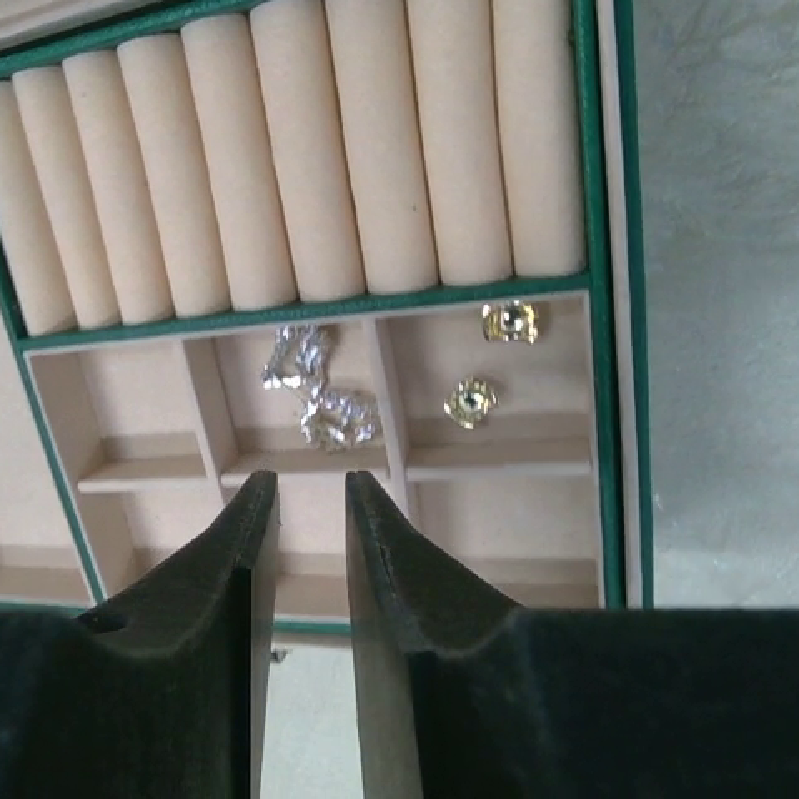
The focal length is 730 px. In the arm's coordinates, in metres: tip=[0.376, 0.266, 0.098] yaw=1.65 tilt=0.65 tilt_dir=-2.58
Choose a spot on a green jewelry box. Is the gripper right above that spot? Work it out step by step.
Green jewelry box: pixel (67, 445)
Spot straight below the gripper: (363, 423)
Gap right in the picture ≈ -0.083 m
Gap up in the picture ≈ -0.012 m
Picture right, in the arm's axes = (cos(yaw), sin(yaw)) = (cos(1.65), sin(1.65)) = (-0.079, 0.997)
Picture up, in the arm's axes = (-sin(yaw), cos(yaw)) = (-0.997, -0.079)
Move = gap right × picture right + gap up × picture up = -0.083 × (-0.079, 0.997) + (-0.012) × (-0.997, -0.079) = (0.019, -0.082) m
Goal = tip + move = (0.376, 0.266) + (0.019, -0.082) = (0.395, 0.184) m
Distance to move = √(0.019² + (-0.082)²) = 0.084 m
Lined up (within 0.02 m)? 0.084 ≥ 0.02, so no
